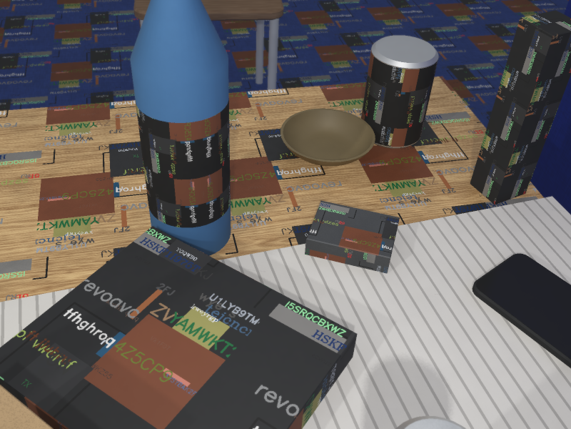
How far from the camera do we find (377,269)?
582mm

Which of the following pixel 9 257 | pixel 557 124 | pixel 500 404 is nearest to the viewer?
pixel 500 404

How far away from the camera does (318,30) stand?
2.82 m

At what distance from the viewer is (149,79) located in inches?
18.51

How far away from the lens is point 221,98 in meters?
0.50

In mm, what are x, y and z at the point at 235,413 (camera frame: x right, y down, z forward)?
(-35, 136, 433)

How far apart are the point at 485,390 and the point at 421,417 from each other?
0.19 meters

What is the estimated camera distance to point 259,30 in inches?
90.40

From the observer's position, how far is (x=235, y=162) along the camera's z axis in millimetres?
705

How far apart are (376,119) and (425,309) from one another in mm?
256

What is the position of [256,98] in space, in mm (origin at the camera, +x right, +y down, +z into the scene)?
(-37, -149, 811)

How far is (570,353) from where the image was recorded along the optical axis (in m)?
0.51

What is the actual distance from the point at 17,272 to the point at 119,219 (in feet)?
0.35

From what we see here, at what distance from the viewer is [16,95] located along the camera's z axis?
2298mm

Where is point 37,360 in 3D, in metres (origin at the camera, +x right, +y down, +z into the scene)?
(-0.180, 0.105, 0.458)

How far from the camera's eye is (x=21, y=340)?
1.542 ft

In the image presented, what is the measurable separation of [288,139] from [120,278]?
280 mm

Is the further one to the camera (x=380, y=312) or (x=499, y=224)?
(x=499, y=224)

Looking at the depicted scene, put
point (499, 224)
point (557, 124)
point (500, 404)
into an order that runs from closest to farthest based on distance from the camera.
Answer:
point (500, 404)
point (499, 224)
point (557, 124)

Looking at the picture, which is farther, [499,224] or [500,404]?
[499,224]

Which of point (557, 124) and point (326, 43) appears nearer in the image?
point (557, 124)

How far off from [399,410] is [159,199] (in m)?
0.26

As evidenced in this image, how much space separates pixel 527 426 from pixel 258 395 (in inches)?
8.00
